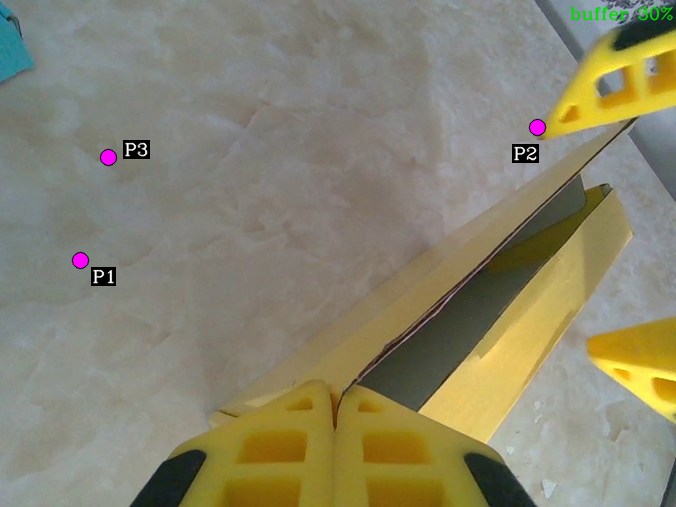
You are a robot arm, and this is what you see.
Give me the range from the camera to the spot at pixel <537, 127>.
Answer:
roughly 45.4 centimeters
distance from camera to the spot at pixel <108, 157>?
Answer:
roughly 23.6 centimeters
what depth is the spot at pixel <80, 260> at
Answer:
roughly 21.4 centimeters
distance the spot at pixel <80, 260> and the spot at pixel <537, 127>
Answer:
roughly 45.4 centimeters
